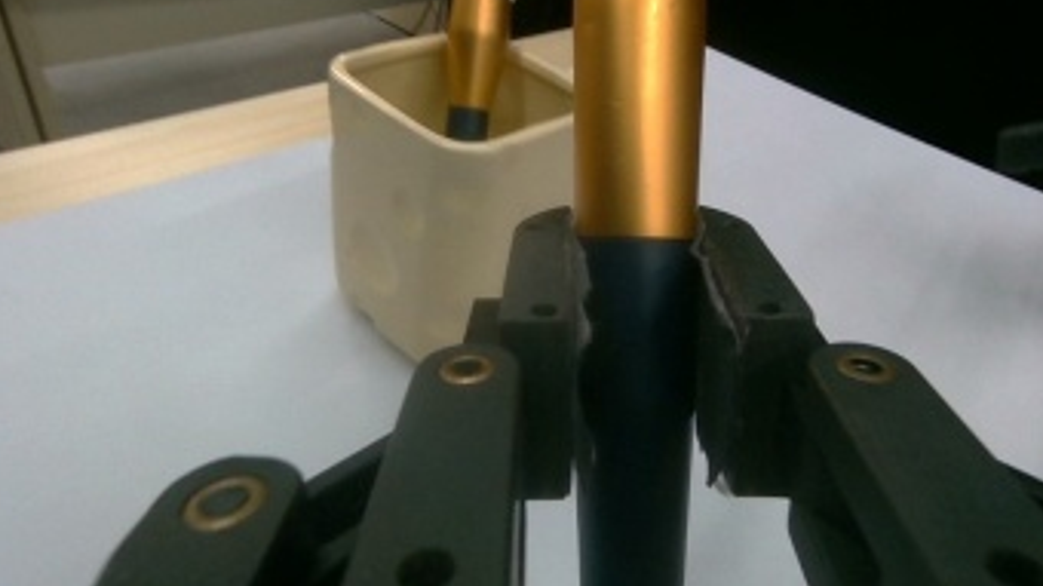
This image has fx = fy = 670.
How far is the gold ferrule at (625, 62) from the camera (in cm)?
8.0
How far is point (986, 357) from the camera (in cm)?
34.0
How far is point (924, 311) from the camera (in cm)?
36.3
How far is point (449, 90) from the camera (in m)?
0.26
